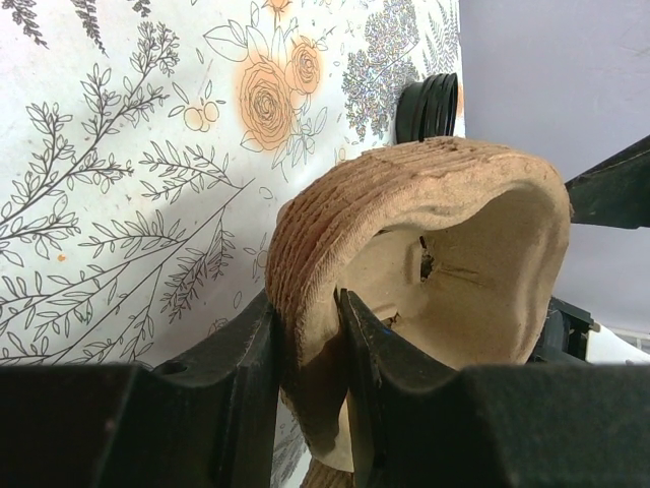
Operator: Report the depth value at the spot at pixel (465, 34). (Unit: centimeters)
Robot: Roughly 49.3 centimeters from the viewpoint.
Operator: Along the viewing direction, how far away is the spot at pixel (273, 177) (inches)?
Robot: 8.1 inches, roughly.
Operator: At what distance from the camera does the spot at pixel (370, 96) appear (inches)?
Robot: Somewhere near 11.3 inches.
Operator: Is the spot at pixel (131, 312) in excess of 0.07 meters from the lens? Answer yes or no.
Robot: yes
